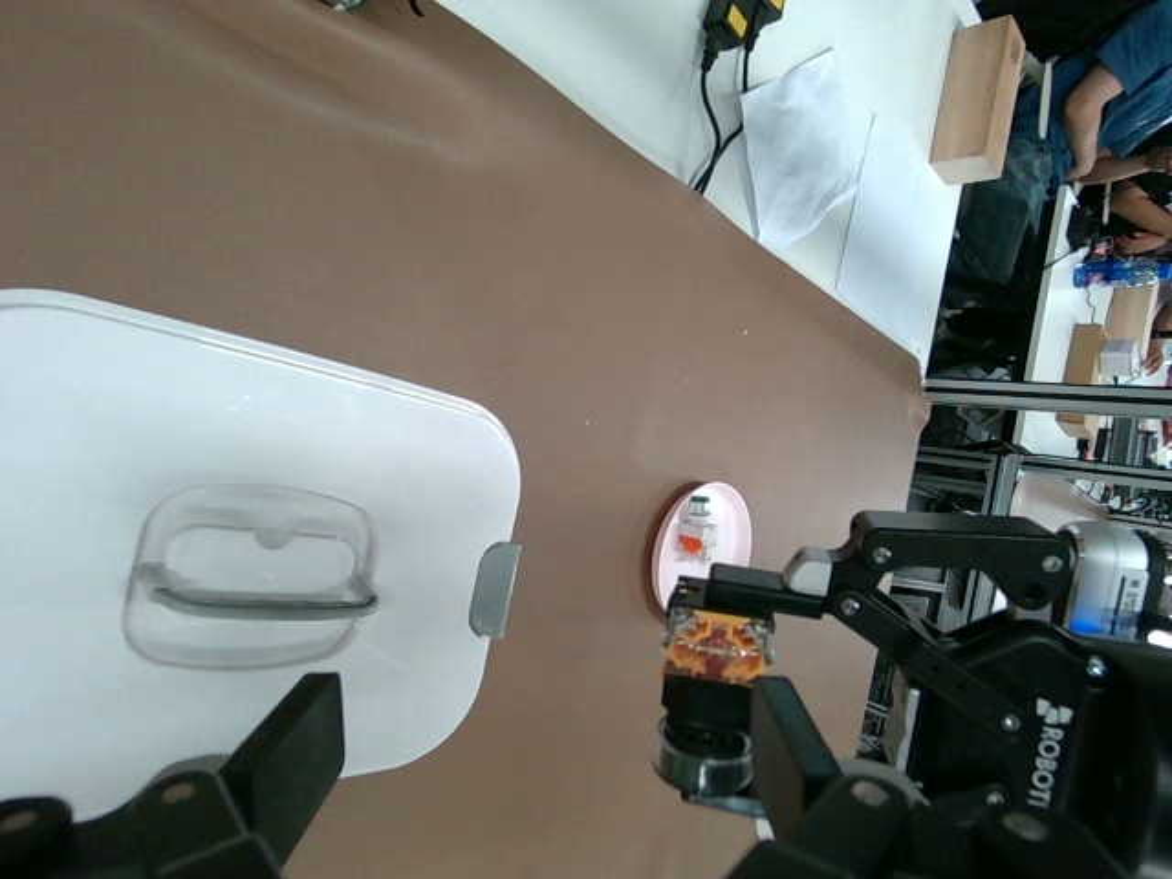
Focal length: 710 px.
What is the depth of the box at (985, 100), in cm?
122.0
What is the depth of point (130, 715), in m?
0.336
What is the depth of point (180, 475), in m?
0.337
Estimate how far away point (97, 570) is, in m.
0.318
